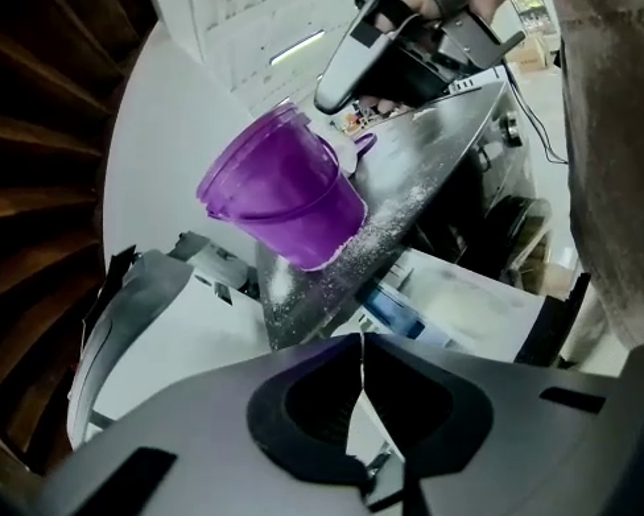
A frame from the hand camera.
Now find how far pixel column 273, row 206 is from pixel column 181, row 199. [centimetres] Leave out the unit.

141.4

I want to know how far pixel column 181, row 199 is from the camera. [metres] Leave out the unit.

1.222

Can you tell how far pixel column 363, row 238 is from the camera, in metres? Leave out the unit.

0.225

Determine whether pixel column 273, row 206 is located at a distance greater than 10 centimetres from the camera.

Yes

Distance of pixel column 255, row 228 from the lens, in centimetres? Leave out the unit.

22.2

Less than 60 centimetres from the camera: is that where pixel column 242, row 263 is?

No

